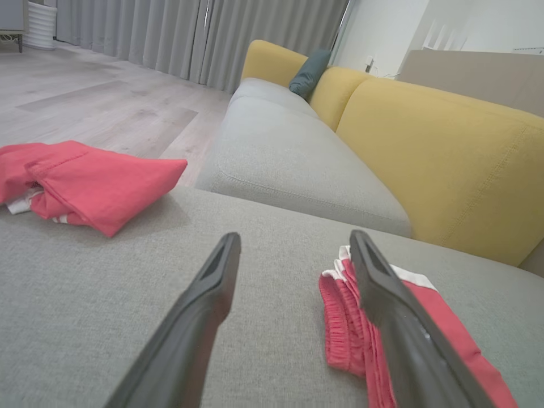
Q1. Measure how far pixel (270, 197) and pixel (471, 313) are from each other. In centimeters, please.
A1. 42cm

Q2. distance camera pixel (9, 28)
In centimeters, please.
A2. 219cm

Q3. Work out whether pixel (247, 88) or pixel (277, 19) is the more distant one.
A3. Pixel (277, 19)

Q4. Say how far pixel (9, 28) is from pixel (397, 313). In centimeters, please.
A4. 327cm

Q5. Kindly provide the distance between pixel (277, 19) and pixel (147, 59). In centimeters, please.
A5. 162cm

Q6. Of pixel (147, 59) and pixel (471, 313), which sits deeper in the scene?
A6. Pixel (147, 59)

